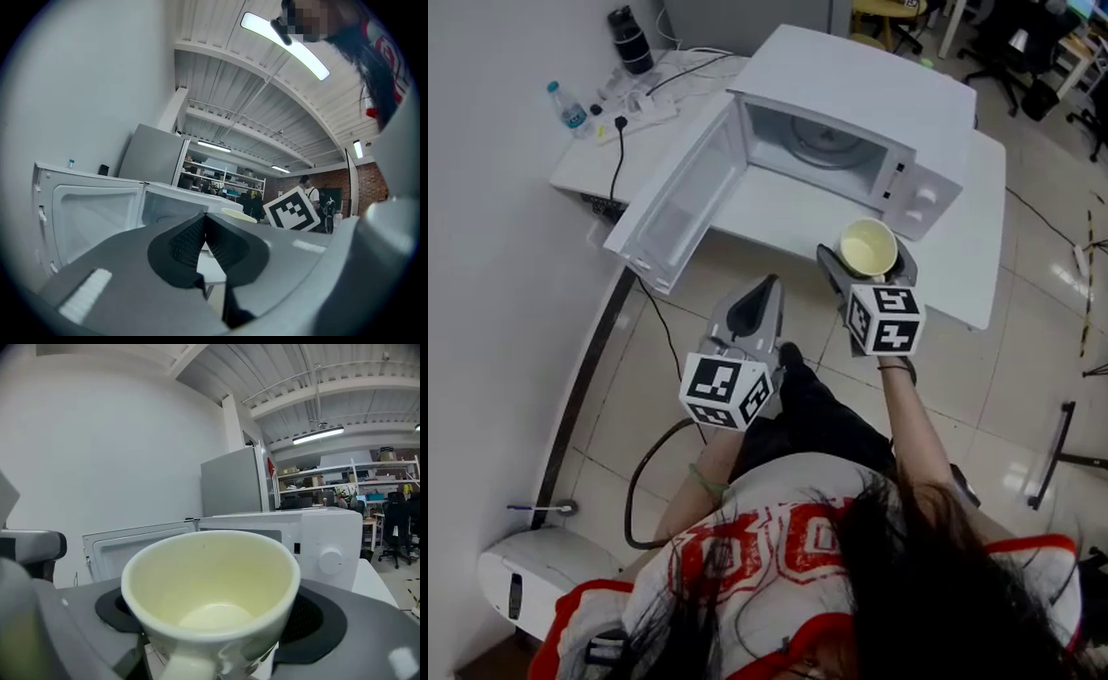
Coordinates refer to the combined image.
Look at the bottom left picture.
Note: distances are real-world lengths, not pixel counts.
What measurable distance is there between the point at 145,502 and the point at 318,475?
11.774 feet

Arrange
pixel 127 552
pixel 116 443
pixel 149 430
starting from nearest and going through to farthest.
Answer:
pixel 127 552 < pixel 116 443 < pixel 149 430

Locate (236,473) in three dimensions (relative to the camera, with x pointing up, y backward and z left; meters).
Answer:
(0.284, -0.831, -0.186)

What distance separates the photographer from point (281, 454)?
300.8cm

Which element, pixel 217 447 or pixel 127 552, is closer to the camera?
pixel 127 552

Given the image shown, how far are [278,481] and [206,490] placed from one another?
2660 millimetres

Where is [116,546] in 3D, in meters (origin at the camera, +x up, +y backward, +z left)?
(-0.088, -0.265, 0.250)

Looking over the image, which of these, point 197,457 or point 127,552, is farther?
point 197,457

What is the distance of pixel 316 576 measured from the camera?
0.442ft

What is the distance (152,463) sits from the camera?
0.840m

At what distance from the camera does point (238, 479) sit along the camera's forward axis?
0.820 metres

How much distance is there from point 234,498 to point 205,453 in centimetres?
69.9

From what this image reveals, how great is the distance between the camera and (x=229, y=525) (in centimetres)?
31.1

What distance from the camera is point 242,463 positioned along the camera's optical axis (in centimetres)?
79.8

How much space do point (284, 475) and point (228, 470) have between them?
2.522 m

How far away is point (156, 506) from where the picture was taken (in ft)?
2.755

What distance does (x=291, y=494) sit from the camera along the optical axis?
3.031 m
